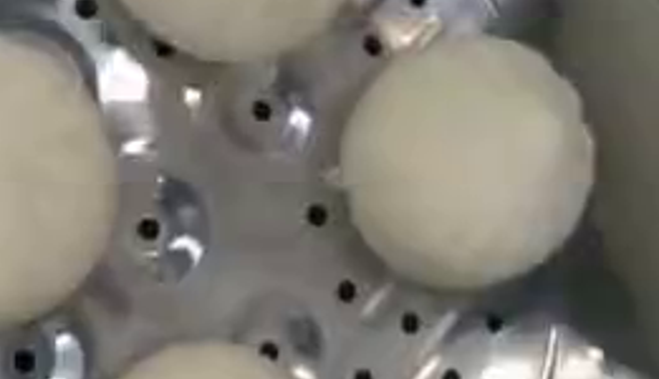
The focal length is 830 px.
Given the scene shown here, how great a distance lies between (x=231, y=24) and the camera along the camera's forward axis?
227 millimetres

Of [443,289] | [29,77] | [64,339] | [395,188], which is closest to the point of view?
[29,77]

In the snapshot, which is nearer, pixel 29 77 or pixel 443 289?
pixel 29 77

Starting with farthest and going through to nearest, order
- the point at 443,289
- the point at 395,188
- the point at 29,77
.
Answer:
the point at 443,289 > the point at 395,188 > the point at 29,77

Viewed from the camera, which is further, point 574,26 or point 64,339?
point 574,26

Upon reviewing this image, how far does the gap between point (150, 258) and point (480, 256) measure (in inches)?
3.62

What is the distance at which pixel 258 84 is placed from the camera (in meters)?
0.254

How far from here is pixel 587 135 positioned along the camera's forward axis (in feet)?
0.796

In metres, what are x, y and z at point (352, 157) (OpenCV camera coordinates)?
(0.005, -0.009, 0.245)

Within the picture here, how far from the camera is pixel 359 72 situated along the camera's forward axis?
27.0 centimetres

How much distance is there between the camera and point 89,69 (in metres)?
0.233

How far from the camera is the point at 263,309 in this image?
9.42 inches

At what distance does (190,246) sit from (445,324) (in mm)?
84

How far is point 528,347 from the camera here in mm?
269

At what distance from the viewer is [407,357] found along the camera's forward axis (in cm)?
25.6

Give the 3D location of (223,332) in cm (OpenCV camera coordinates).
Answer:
(-3.0, 4.0, 23.2)

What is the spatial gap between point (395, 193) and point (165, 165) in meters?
0.065

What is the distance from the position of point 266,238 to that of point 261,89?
4.5 cm

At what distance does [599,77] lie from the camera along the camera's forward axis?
0.257m

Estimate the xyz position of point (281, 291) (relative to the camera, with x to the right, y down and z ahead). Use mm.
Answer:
(-14, 30, 243)

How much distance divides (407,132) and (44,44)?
0.104 meters

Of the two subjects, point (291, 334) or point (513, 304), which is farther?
point (513, 304)

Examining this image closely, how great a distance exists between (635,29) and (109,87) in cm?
14.4
